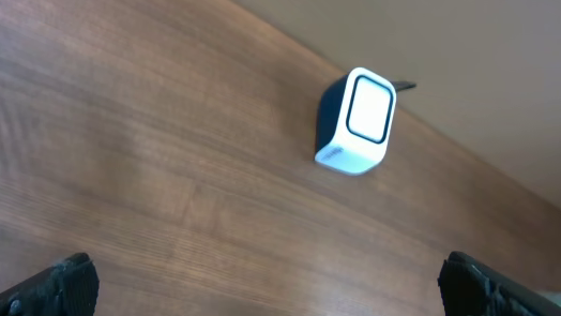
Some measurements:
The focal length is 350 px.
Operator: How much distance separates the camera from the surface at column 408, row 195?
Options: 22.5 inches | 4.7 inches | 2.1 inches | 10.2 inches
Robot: 22.5 inches
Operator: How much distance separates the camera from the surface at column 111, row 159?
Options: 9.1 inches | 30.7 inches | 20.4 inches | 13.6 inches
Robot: 13.6 inches
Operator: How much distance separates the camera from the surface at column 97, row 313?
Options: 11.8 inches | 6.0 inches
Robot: 11.8 inches
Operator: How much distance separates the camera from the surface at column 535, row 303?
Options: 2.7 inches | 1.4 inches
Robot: 2.7 inches
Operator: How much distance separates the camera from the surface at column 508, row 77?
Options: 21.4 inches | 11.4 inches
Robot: 21.4 inches
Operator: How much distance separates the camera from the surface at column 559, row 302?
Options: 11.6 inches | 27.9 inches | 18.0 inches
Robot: 27.9 inches
